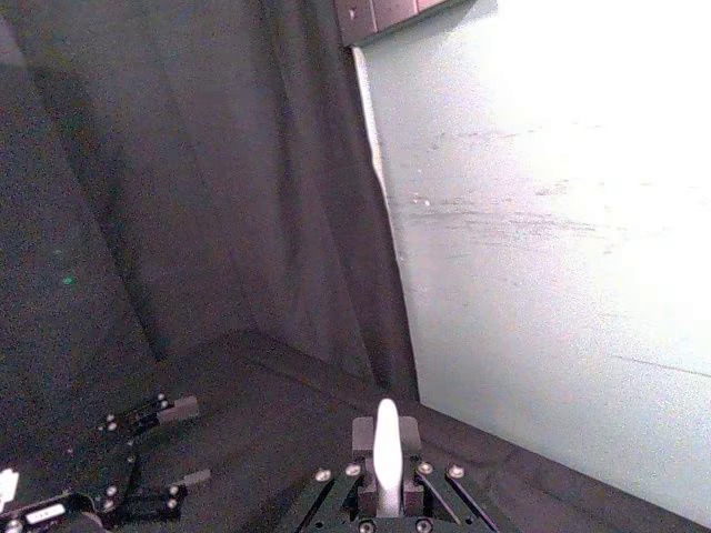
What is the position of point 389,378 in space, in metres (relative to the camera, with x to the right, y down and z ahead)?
(0.075, 0.240, 0.948)

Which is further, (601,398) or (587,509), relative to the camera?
(601,398)

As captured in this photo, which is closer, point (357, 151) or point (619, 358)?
point (619, 358)

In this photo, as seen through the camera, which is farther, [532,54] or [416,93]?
[416,93]

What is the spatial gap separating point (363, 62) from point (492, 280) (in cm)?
45.8

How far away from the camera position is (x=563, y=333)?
26.99 inches

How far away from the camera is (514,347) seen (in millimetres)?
764

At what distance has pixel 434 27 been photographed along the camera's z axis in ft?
2.221

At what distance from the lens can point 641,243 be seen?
56.4cm

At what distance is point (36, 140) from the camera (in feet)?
2.054

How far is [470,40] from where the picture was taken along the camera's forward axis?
64.2cm

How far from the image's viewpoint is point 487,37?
24.52 inches

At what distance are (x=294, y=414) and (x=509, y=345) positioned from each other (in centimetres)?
41.6

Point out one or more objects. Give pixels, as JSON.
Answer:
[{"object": "spoon handle", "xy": [386, 445]}]

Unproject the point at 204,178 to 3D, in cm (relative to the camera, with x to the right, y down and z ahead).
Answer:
(-26.3, -15.6, 76.6)

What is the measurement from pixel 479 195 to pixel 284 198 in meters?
0.355

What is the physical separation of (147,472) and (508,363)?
594 mm

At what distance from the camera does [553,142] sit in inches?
23.76
